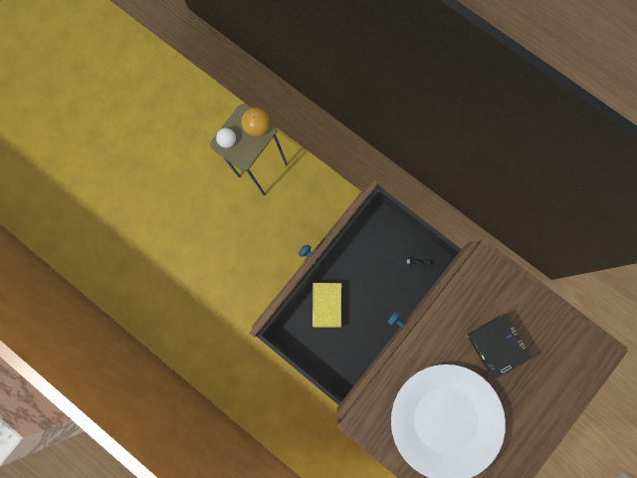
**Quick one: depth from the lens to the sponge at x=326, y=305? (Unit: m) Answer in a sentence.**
The sponge at x=326, y=305 lies at roughly 1.20 m from the camera.

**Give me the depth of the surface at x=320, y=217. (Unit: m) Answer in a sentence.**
The camera sees the surface at x=320, y=217 at a depth of 1.58 m.

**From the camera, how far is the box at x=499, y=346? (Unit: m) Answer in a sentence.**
The box at x=499, y=346 has a depth from the camera of 0.99 m.

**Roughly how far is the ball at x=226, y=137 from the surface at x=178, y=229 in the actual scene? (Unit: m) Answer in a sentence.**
A straight line from the ball at x=226, y=137 to the surface at x=178, y=229 would be 0.42 m long.

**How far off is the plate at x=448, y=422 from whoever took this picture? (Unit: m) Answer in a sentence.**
The photo places the plate at x=448, y=422 at a depth of 1.00 m.

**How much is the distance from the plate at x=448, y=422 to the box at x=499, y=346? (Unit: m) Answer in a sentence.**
The straight-line distance between the plate at x=448, y=422 and the box at x=499, y=346 is 0.16 m.

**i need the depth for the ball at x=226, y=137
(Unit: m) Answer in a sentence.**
In this image, the depth of the ball at x=226, y=137 is roughly 1.27 m.

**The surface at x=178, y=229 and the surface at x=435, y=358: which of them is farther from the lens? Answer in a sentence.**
Of the surface at x=178, y=229 and the surface at x=435, y=358, the camera is farther from the surface at x=178, y=229.

